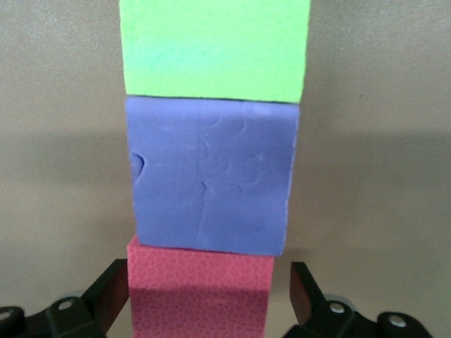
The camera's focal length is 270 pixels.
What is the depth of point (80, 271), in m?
0.184
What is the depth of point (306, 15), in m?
0.084
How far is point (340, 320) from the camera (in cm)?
9.7
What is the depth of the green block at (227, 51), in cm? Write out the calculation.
Actual size: about 5.9 cm
Edge pixels: (122, 51), (305, 51)
Size in pixels = 305 - 122 = 183 px
Depth = focal length * actual size / size in pixels = 270 * 5.9 / 183 = 8.7 cm
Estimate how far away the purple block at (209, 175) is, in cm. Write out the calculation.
Actual size: about 6.0 cm
Edge pixels: (131, 171), (290, 180)
Size in pixels = sqrt((290 - 131)^2 + (180 - 171)^2) = 159 px
Depth = focal length * actual size / size in pixels = 270 * 6.0 / 159 = 10.2 cm
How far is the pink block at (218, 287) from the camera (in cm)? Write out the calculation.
Actual size: about 6.2 cm
Edge pixels: (129, 287), (269, 287)
Size in pixels = 269 - 129 = 140 px
Depth = focal length * actual size / size in pixels = 270 * 6.2 / 140 = 12.0 cm
